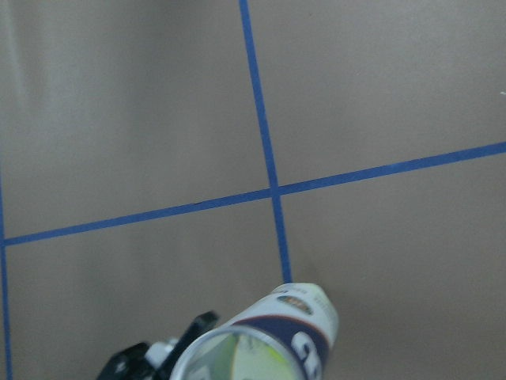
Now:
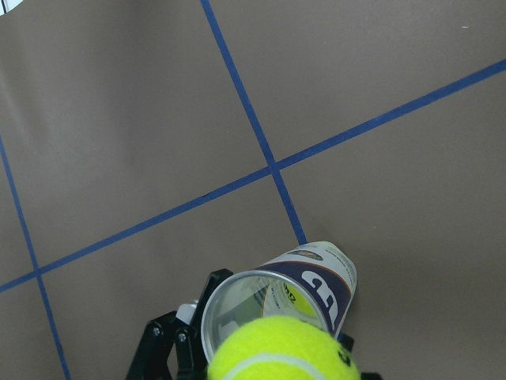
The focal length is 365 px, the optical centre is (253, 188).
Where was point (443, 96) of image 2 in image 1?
[466, 158]
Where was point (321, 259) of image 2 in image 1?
[311, 312]
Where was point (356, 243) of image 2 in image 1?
[343, 289]
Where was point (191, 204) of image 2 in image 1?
[180, 209]
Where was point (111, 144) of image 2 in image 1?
[110, 127]
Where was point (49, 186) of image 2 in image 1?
[35, 155]
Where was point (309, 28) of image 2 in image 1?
[343, 57]
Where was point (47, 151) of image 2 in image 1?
[40, 118]
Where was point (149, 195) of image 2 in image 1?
[138, 190]
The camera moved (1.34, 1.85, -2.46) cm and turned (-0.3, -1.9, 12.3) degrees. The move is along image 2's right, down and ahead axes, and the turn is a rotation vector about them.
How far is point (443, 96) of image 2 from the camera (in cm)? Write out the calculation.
Match in image 1: (466, 158)
Lens distortion: small
With the camera's turn undone = (466, 158) rotated by (0.3, 1.9, -12.3) degrees = (471, 109)
Parallax in x = 471 - 443 = 28 px
Pixels from centre = 471 - 253 = 218 px
Depth = (focal length * move right - pixels from centre * move ahead) / parallax = (365 * 1.34 - 218 * (-2.46)) / 28 = (489.1 - (-536.28)) / 28 = 1025.38 / 28 = 36.6 cm
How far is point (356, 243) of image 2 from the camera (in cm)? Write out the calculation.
Match in image 1: (343, 289)
Lens distortion: small
With the camera's turn undone = (343, 289) rotated by (0.3, 1.9, -12.3) degrees = (375, 265)
Parallax in y = 265 - 243 = 22 px
Pixels from centre = 265 - 188 = 77 px
Depth = (focal length * move down - pixels from centre * move ahead) / parallax = (365 * 1.85 - 77 * (-2.46)) / 22 = (675.25 - (-189.42)) / 22 = 864.67 / 22 = 39.3 cm
